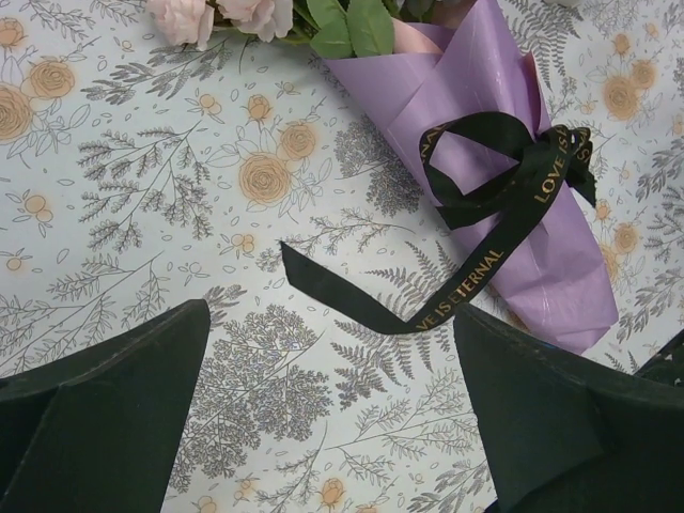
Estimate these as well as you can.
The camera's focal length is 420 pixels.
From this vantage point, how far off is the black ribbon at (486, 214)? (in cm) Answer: Approximately 31 cm.
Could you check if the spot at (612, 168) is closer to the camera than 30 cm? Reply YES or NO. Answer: NO
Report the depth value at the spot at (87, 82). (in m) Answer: Roughly 0.29 m from the viewpoint.
